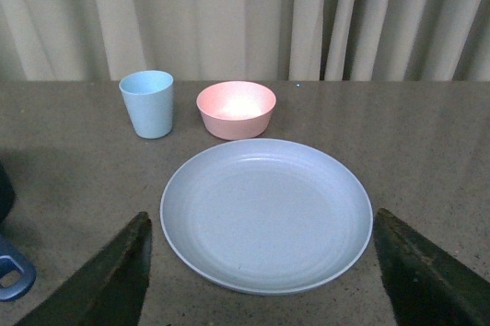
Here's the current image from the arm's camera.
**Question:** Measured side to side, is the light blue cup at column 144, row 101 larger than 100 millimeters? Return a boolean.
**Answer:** False

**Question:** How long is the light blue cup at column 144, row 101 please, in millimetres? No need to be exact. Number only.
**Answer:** 101

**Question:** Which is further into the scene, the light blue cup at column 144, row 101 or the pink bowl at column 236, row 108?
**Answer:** pink bowl

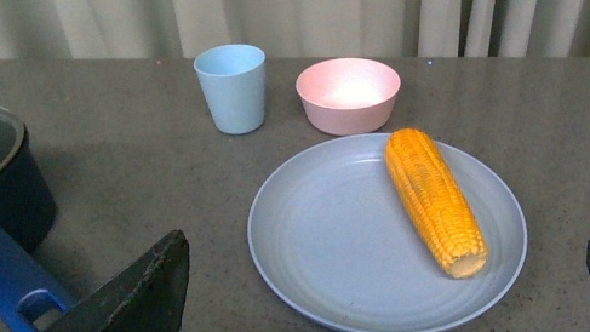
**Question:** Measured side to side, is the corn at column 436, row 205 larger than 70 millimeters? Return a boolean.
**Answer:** False

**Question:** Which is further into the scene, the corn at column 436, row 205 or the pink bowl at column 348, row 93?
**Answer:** pink bowl

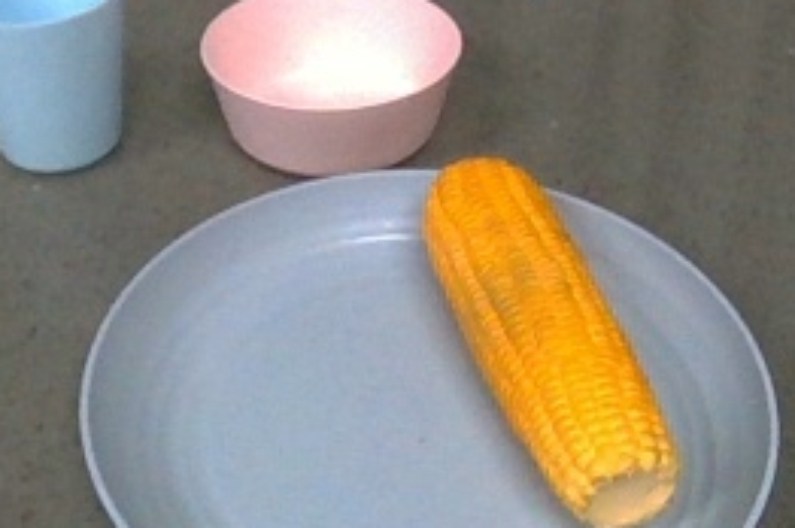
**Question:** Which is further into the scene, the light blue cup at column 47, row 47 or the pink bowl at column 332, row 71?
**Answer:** pink bowl

